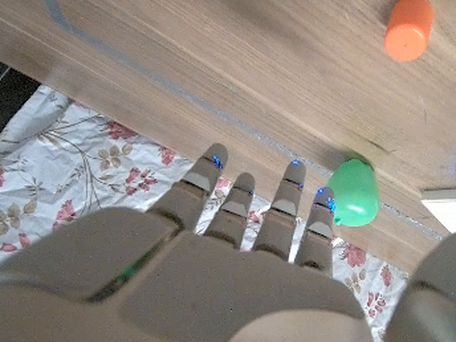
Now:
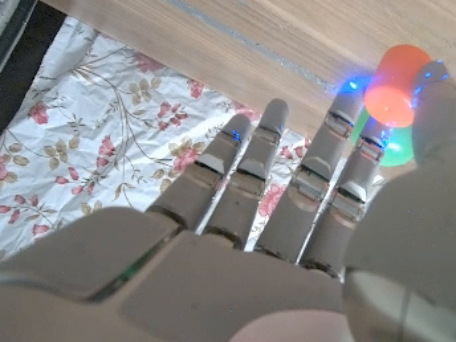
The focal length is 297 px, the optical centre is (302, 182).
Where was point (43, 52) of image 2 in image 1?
[8, 116]
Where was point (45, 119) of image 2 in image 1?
[0, 183]
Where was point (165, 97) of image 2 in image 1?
[134, 163]
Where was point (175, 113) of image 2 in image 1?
[144, 178]
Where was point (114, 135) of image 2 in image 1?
[76, 200]
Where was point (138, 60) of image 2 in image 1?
[110, 128]
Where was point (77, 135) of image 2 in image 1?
[35, 200]
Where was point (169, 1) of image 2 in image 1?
[161, 83]
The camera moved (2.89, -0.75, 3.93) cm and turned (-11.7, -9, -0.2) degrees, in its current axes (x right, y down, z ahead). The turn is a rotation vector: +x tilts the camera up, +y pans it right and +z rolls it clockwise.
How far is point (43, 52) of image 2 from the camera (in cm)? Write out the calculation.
In image 1: (8, 116)
Lens distortion: small, but non-square pixels can throw off triangulation
Estimated depth ≈ 54.1 cm
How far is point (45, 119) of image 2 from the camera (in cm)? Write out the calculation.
In image 1: (0, 183)
Lens distortion: small, but non-square pixels can throw off triangulation
Estimated depth ≈ 52.8 cm
